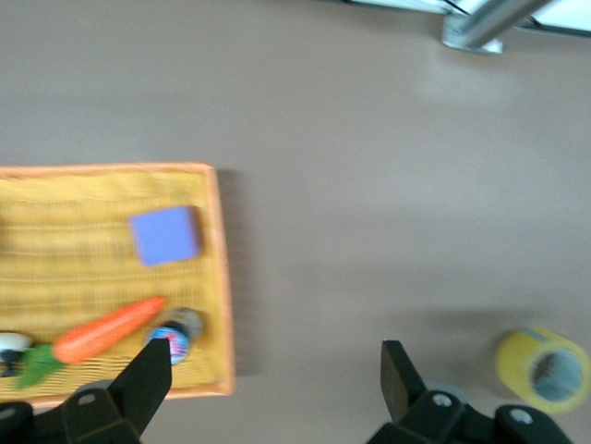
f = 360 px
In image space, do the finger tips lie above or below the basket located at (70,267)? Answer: Below
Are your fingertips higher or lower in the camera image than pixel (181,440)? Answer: Higher
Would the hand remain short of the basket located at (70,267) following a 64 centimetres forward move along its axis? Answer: No
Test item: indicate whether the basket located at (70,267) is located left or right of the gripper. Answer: Left
